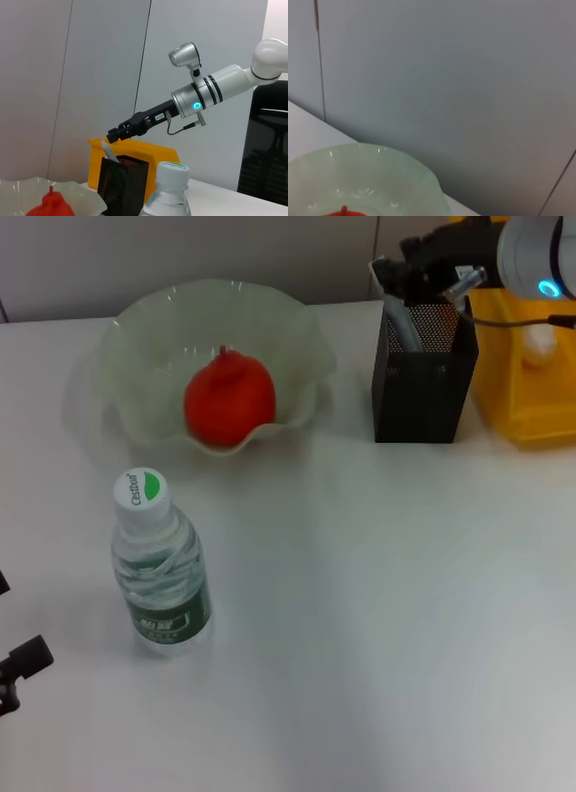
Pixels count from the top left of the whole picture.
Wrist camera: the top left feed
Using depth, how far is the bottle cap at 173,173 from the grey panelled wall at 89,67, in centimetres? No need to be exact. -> The distance is about 55 cm.
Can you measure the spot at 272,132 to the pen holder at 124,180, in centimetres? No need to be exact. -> Straight line: 141 cm.
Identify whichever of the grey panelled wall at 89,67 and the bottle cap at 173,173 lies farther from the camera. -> That would be the grey panelled wall.
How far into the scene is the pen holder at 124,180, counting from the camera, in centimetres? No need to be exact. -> Looks like 51 cm.
